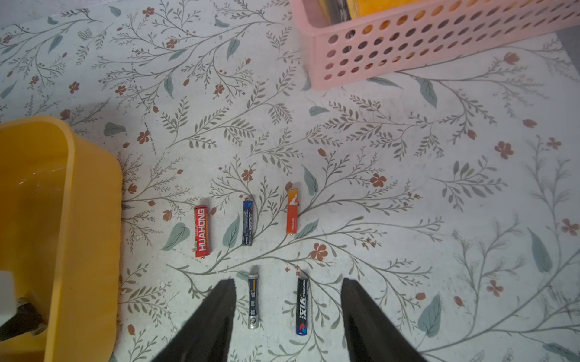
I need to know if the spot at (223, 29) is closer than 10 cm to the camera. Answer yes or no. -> no
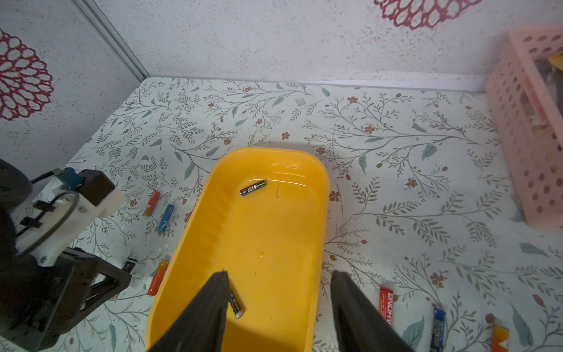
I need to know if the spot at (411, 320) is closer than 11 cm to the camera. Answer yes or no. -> no
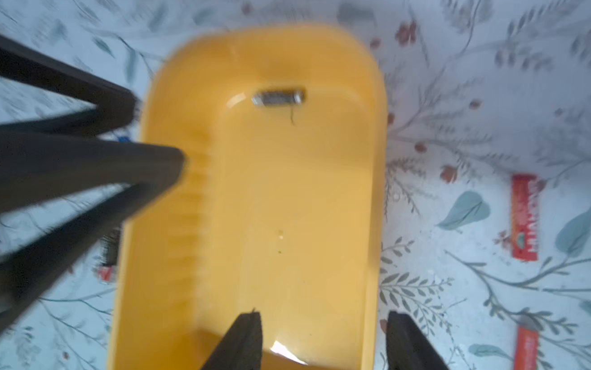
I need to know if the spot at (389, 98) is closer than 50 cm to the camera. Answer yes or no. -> yes
